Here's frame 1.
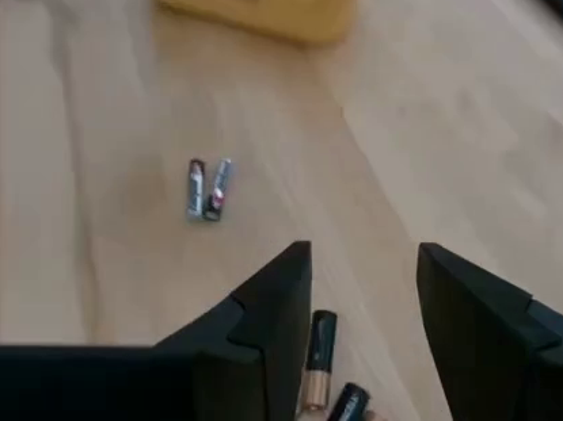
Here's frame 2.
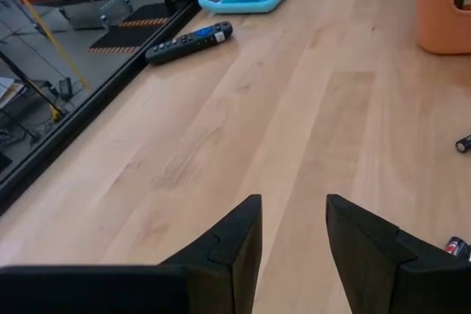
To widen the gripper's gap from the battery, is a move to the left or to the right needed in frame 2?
Left

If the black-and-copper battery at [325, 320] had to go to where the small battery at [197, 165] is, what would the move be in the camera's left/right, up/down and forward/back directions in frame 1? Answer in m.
Left: 0.081 m, up: 0.084 m and forward: 0.047 m

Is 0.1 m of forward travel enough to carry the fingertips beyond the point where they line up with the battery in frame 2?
Yes

